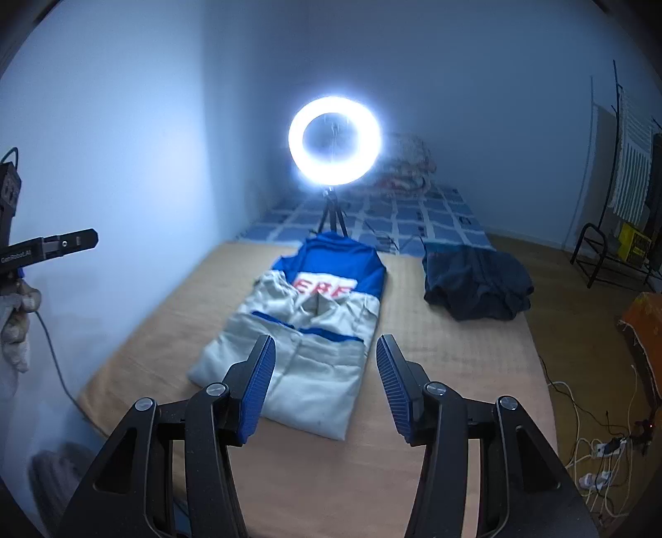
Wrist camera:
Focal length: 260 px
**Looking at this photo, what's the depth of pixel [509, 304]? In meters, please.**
Approximately 0.52 meters.

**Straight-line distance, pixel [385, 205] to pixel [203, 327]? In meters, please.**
That's roughly 1.01 meters.

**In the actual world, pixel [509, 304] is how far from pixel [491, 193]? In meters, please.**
Roughly 1.50 meters.

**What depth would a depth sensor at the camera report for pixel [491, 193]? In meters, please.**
Around 1.58 meters.

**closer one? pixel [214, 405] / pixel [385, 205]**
Pixel [214, 405], it seems.

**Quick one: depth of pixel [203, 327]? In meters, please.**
I'd say 0.54 meters.

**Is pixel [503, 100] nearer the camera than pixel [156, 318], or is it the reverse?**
It's pixel [156, 318].

